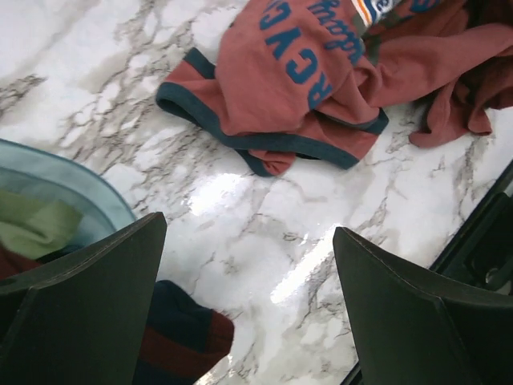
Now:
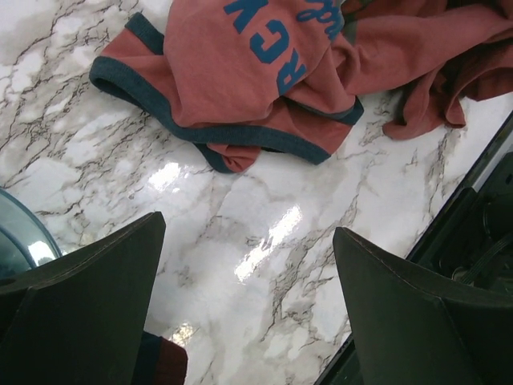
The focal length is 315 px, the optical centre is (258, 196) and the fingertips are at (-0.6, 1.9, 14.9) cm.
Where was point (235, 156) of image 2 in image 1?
[273, 160]
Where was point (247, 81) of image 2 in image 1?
[283, 98]
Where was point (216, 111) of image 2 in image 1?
[257, 122]
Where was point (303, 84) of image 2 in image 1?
[331, 100]
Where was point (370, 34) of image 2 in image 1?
[392, 53]
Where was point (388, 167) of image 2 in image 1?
[415, 172]
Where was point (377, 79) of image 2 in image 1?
[398, 92]
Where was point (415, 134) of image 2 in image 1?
[441, 142]
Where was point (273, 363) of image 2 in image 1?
[310, 350]
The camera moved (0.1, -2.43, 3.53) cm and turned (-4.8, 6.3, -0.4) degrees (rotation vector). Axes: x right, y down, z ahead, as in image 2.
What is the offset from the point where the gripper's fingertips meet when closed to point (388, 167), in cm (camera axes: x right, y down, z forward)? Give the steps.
In image 1: (415, 172)
Lens distortion: small
Without the rotation = (415, 172) rotated by (4.8, -6.3, 0.4) degrees = (375, 148)
Disparity in y = 148 - 167 = -19 px
Pixels from centre = 148 - 196 = -48 px
Depth = (focal length * move down - pixels from centre * move ahead) / disparity = (315 * (-2.43) - (-48) * 3.53) / (-19) = (-765.45 - (-169.44)) / (-19) = -596.01 / (-19) = 31.4 cm
Right of the camera = (x - centre x) * depth / focal length = (388 - 258) * 31.4 / 315 = 13.0 cm
Down from the camera = (y - centre y) * depth / focal length = (167 - 196) * 31.4 / 315 = -2.9 cm
Offset = (right, down, depth) - fingertips = (13.0, -2.9, 31.4) - (-0.6, 1.9, 14.9) = (13.6, -4.8, 16.5) cm
Would the fingertips close on that exact spot? no
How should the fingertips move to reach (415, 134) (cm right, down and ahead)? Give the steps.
In image 1: (441, 142)
Lens distortion: small, but the shift is too small to rely on once the turn is undone
Depth ≈ 32.9 cm
Right of the camera ≈ 16.6 cm
Down from the camera ≈ -6.5 cm
Offset = (right, down, depth) - fingertips = (16.6, -6.5, 32.9) - (-0.6, 1.9, 14.9) = (17.2, -8.4, 18.0) cm
Would the fingertips close on that exact spot? no
